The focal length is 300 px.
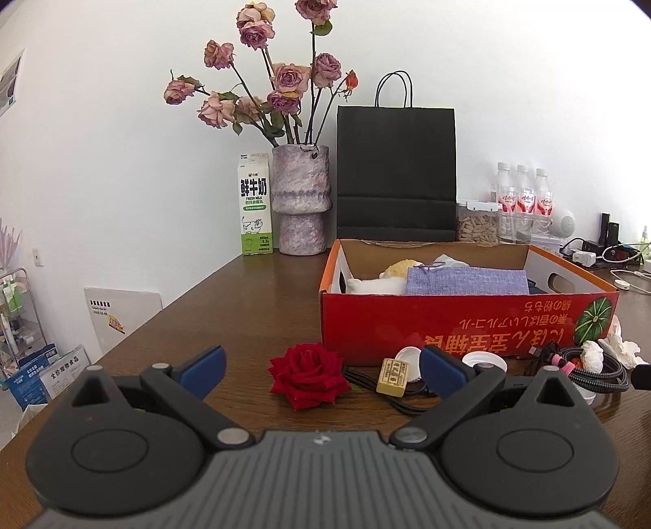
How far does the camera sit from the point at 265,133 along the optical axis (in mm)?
590

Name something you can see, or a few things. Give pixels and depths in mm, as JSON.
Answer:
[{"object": "black paper bag", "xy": [397, 175], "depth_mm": 598}, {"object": "purple cloth pouch", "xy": [468, 281], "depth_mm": 299}, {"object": "small tan block", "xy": [393, 377], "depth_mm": 220}, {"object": "milk carton", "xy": [255, 204], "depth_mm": 668}, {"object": "red cardboard box", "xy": [448, 326], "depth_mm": 240}]

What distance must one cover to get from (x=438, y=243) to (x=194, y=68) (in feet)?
2.654

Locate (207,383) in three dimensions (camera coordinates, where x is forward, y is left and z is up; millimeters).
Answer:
(115, 49, -47)

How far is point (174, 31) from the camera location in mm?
639

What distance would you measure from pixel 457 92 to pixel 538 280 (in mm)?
520

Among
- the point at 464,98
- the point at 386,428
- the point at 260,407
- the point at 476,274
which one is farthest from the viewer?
the point at 464,98

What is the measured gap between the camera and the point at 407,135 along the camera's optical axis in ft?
1.884

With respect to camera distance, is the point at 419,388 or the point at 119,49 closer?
the point at 419,388

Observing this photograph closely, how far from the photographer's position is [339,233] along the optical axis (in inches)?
25.24

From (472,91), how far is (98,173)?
3.880 feet

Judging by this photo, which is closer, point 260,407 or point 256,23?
point 260,407

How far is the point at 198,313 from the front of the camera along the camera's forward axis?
0.383 m

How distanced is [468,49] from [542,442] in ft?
2.902

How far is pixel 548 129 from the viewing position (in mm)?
598

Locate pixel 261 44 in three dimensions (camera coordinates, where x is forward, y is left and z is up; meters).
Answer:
(0.440, 0.116, 0.422)

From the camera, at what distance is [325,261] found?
0.624 metres

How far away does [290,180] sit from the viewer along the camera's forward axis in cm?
61.7
